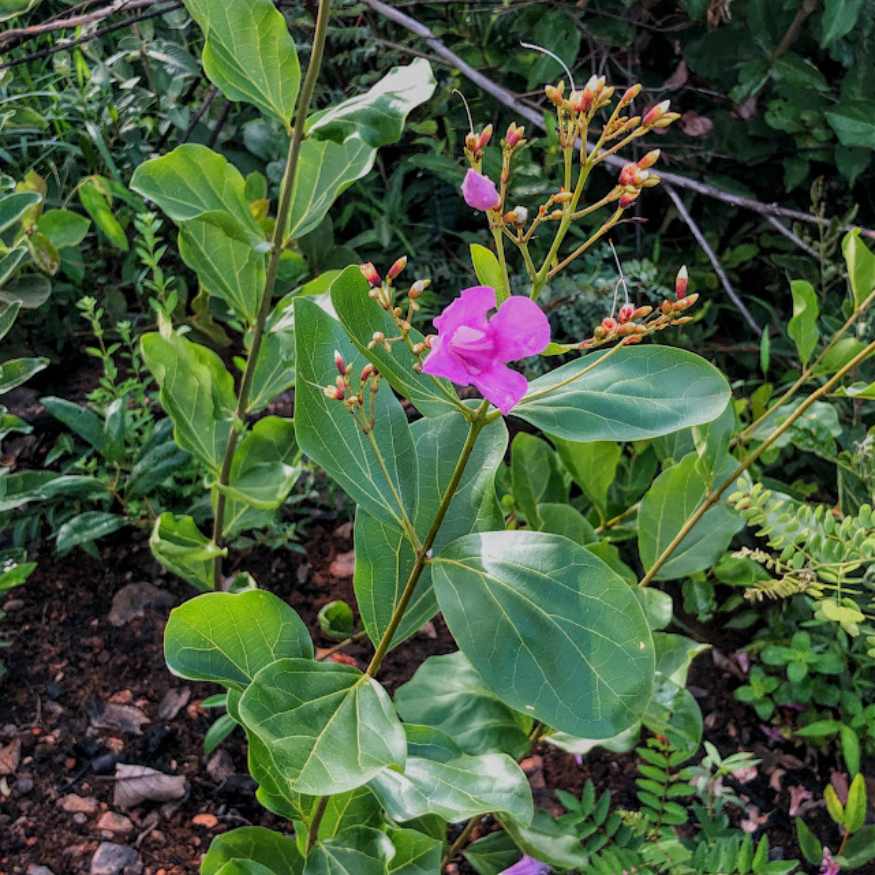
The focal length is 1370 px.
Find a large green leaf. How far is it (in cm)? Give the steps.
Location: (459, 520)
Opposite edges: (369, 635), (494, 422)
Size in pixels = sqrt((494 - 369)^2 + (635 - 422)^2) = 247 px
Actual size ≈ 11.5 cm
Depth = focal length * actual size / size in pixels = 1370 * 11.5 / 247 = 63.8 cm
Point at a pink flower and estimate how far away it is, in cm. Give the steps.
Location: (488, 344)
Opposite edges: (423, 370), (546, 318)
Size in pixels = sqrt((546 - 423)^2 + (370 - 318)^2) = 134 px
Actual size ≈ 5.0 cm
Depth = focal length * actual size / size in pixels = 1370 * 5.0 / 134 = 51.1 cm
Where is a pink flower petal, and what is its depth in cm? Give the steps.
Location: (520, 329)
Opposite edges: (515, 361), (522, 296)
Size in pixels = sqrt((522 - 515)^2 + (361 - 296)^2) = 65 px
Actual size ≈ 2.4 cm
Depth = focal length * actual size / size in pixels = 1370 * 2.4 / 65 = 50.6 cm
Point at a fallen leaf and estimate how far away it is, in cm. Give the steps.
Location: (145, 786)
Opposite edges: (116, 786), (187, 786)
Size in pixels = 187 - 116 = 71 px
Actual size ≈ 4.1 cm
Depth = focal length * actual size / size in pixels = 1370 * 4.1 / 71 = 79.1 cm
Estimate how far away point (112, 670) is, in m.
0.864
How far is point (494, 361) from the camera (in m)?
0.514
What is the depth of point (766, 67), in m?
1.047
